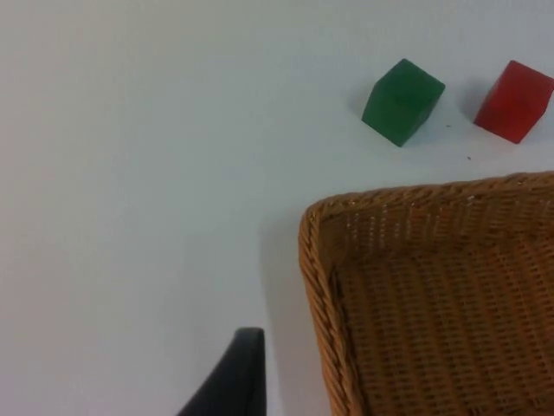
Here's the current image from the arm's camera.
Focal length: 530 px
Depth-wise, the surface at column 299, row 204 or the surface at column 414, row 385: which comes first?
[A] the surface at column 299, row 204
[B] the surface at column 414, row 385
[B]

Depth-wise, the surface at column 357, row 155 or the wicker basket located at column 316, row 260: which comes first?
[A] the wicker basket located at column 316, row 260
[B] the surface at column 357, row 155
[A]

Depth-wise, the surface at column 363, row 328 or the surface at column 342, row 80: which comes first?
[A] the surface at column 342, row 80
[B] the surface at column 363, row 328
[B]

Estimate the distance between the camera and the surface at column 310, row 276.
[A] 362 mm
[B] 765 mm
[A]

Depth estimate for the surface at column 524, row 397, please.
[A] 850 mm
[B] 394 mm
[B]

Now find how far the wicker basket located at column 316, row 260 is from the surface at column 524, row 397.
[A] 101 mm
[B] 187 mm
[B]

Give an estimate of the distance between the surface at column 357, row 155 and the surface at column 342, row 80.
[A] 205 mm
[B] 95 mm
[B]

